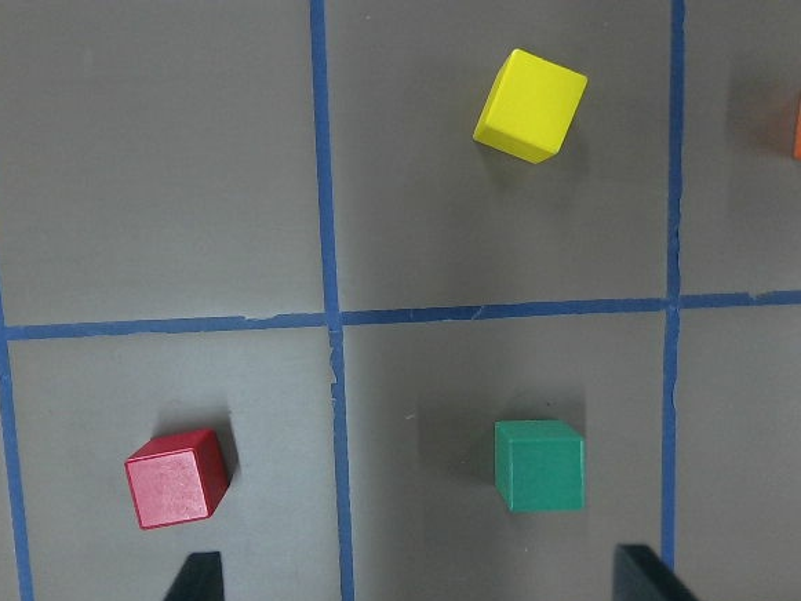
1. Is the green block at (539, 454) more than 3in wide, edge to edge?
no
2. Is the width of the red block at (177, 476) above 4in?
no
